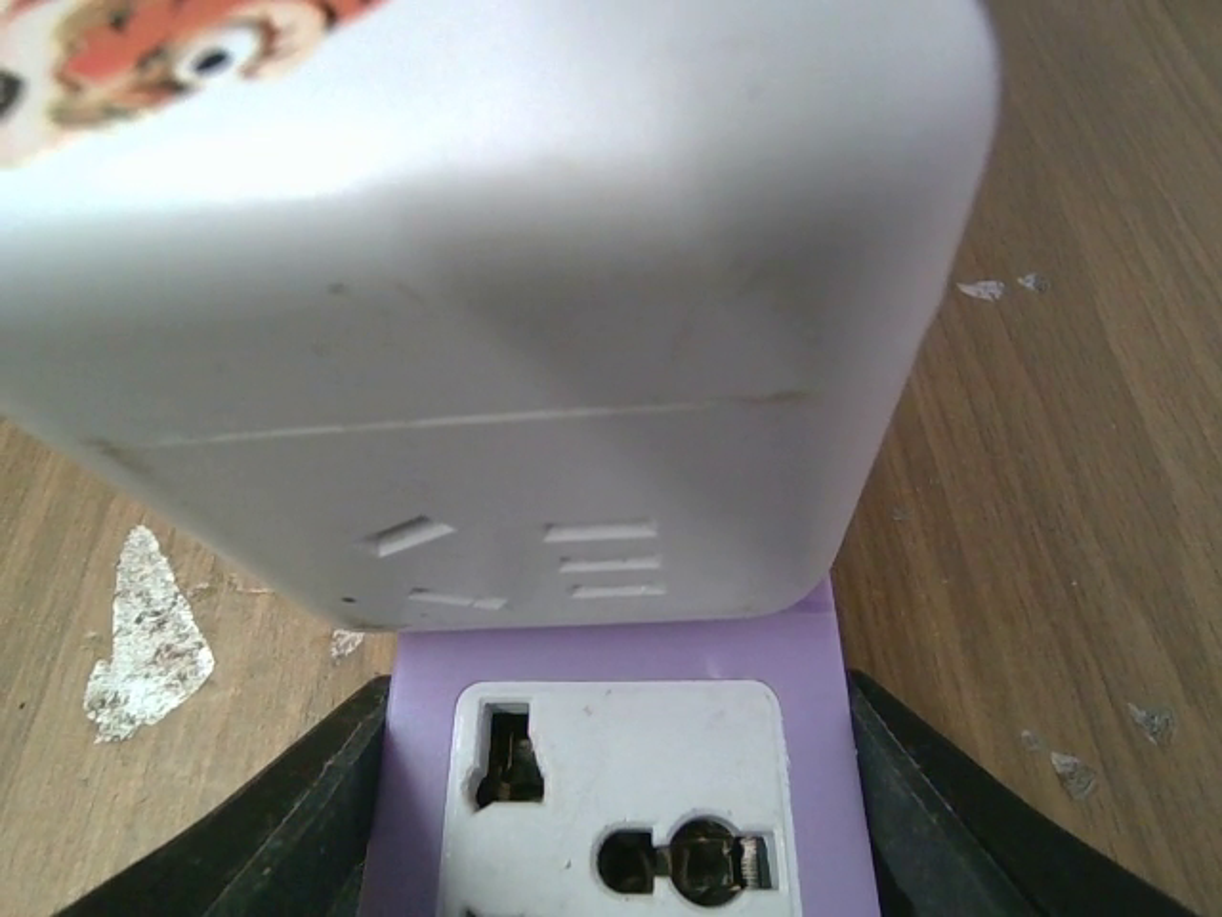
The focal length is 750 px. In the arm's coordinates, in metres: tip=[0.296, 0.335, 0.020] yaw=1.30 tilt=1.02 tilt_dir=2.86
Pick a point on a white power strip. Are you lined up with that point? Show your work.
White power strip: at (634, 774)
Going straight down, the gripper lands at: (617, 718)
Error right in the picture ≈ 0.002 m
Error up in the picture ≈ -0.010 m
Picture right, in the arm's axes = (cos(yaw), sin(yaw)) = (cos(1.30), sin(1.30)) = (0.267, 0.964)
Picture up, in the arm's axes = (-sin(yaw), cos(yaw)) = (-0.964, 0.267)
Move = error right × picture right + error up × picture up = 0.002 × (0.267, 0.964) + (-0.010) × (-0.964, 0.267) = (0.010, -0.001) m
New position = tip + move = (0.296, 0.335) + (0.010, -0.001) = (0.306, 0.334) m
Distance to move = √(0.010² + (-0.001)²) = 0.010 m
Lined up (within 0.02 m)? 0.010 < 0.02, so yes
